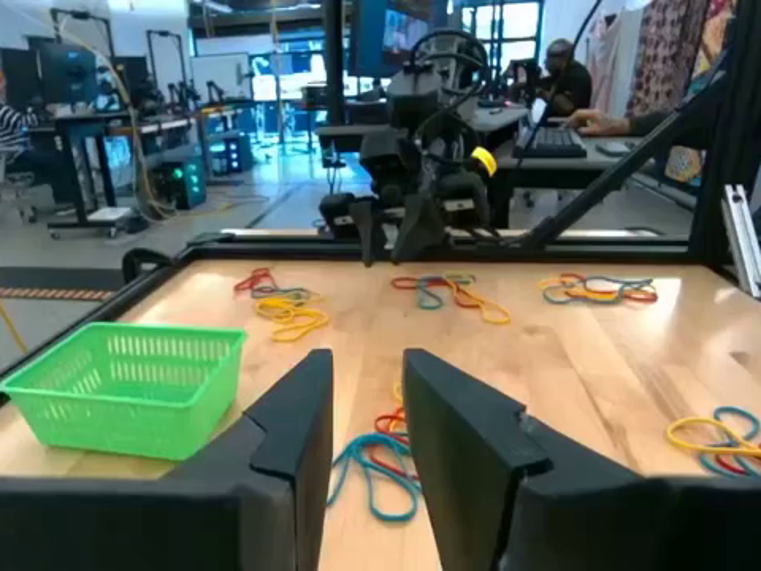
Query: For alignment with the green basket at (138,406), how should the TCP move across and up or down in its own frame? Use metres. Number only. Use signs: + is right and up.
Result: -0.132, -0.130
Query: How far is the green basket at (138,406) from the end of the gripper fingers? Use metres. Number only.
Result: 0.267
